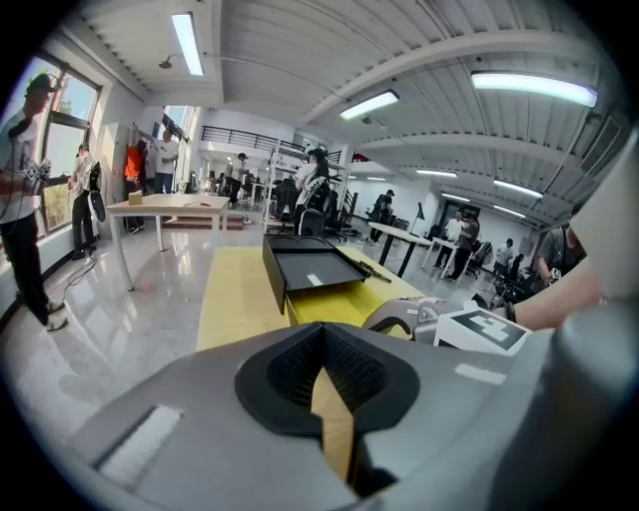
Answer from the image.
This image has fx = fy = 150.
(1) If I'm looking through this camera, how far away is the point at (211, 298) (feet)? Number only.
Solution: 3.9
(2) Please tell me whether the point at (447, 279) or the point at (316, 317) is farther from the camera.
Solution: point at (447, 279)
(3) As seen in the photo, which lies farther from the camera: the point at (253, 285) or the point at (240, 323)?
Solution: point at (253, 285)
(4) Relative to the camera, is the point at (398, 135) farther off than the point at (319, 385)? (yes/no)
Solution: yes
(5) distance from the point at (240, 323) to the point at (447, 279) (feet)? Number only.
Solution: 44.2
